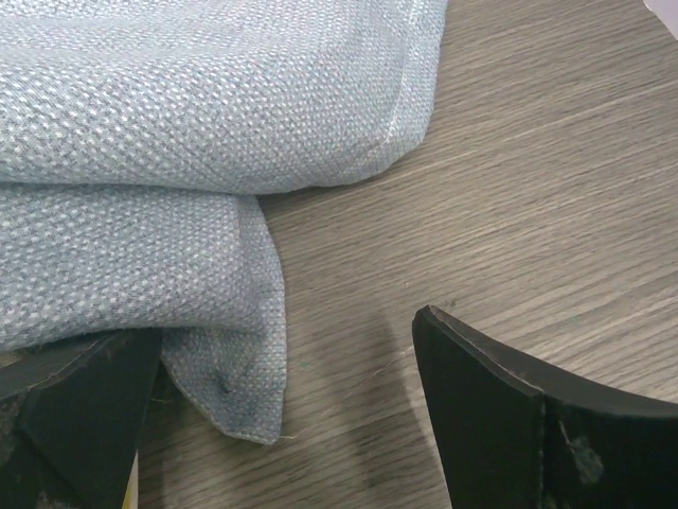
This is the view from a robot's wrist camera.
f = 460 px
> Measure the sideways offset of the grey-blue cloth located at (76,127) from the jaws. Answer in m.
left by 0.046
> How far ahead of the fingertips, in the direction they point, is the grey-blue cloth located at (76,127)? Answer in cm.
0.7
